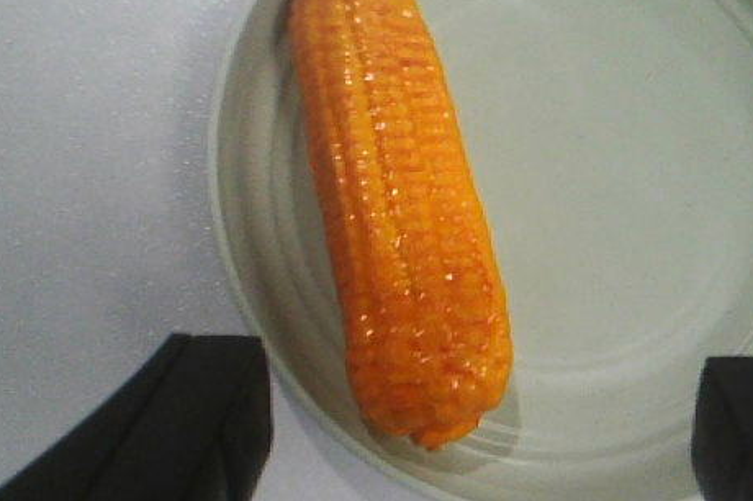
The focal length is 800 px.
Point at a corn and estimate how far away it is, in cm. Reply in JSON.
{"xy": [419, 290], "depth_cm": 19.4}
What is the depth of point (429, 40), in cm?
21.7
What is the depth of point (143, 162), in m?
0.231
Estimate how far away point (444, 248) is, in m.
0.198
